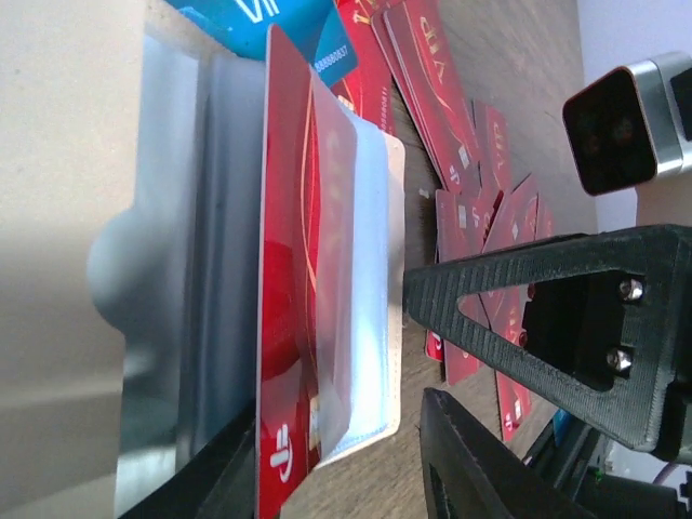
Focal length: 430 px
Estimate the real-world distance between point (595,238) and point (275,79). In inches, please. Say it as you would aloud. Four inches.
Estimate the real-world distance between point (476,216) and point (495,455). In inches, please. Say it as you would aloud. Seven inches.
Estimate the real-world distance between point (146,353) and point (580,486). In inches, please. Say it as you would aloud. Fourteen inches.
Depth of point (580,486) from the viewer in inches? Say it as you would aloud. Thirteen inches.
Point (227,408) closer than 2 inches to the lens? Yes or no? No.
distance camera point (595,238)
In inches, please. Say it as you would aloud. Five inches.
